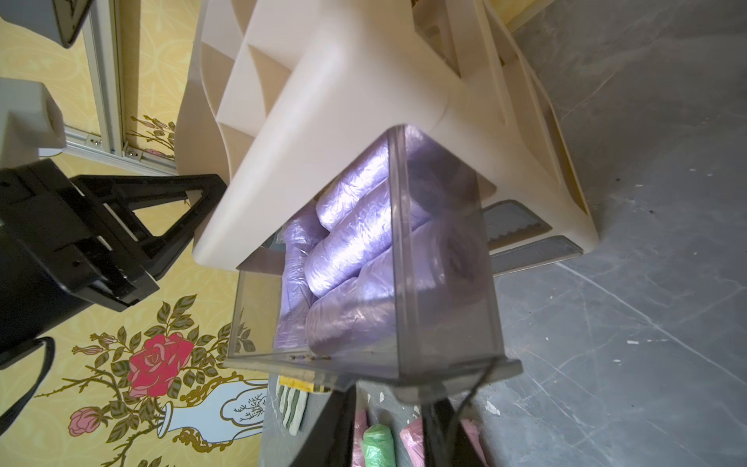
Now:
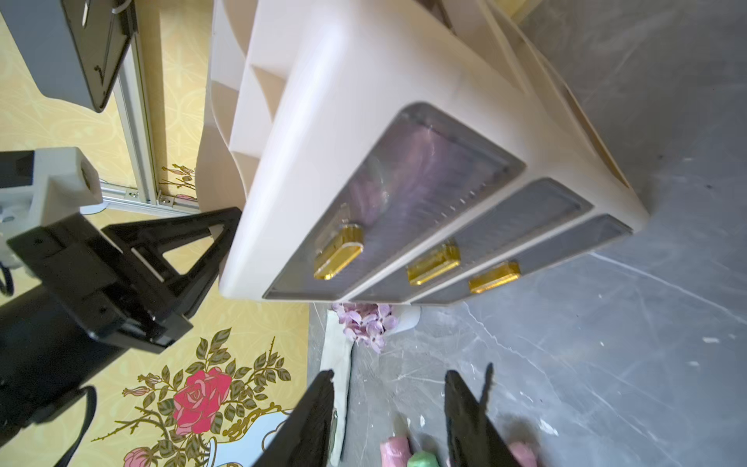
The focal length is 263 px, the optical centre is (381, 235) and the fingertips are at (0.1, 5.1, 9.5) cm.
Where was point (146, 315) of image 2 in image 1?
[116, 273]
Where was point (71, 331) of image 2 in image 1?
[30, 280]
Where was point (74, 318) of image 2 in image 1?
[43, 268]
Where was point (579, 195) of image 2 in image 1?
[541, 218]
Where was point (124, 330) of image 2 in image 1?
[94, 286]
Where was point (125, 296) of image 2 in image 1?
[92, 251]
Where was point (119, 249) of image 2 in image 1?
[90, 202]
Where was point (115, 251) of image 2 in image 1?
[86, 204]
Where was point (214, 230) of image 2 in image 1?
[192, 195]
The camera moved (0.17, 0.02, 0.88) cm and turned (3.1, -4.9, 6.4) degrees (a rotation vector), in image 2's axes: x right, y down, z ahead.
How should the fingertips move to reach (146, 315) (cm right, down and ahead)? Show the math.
Same point in image 1: (116, 273)
Lens distortion: small
Without the rotation = (116, 273) rotated by (-3.1, 4.9, -6.4) degrees = (161, 311)
Shift in x = 161 - 146 = 15 px
Pixels from centre = 161 - 381 = -220 px
Depth = (focal length · move right - pixels from centre · move ahead) / shift = (263 · 0.17 - (-220) · 0.88) / 15 = (44.71 - (-193.6)) / 15 = 238.31 / 15 = 15.9 cm
Right of the camera ≈ -14.3 cm
Down from the camera ≈ 4.5 cm
Offset = (right, down, depth) - fingertips = (-14.3, 4.5, 15.9) - (0.1, 5.1, 9.5) = (-14.4, -0.6, 6.4) cm
Between the fingers? no
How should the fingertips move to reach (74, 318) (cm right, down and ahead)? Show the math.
Same point in image 1: (43, 268)
Lens distortion: small
Without the rotation = (43, 268) rotated by (-3.1, 4.9, -6.4) degrees = (99, 312)
Shift in x = 99 - 74 = 25 px
Pixels from centre = 99 - 381 = -282 px
Depth = (focal length · move right - pixels from centre · move ahead) / shift = (263 · 0.17 - (-282) · 0.88) / 25 = (44.71 - (-248.16)) / 25 = 292.87 / 25 = 11.7 cm
Right of the camera ≈ -13.7 cm
Down from the camera ≈ 3.5 cm
Offset = (right, down, depth) - fingertips = (-13.7, 3.5, 11.7) - (0.1, 5.1, 9.5) = (-13.8, -1.6, 2.2) cm
Between the fingers? no
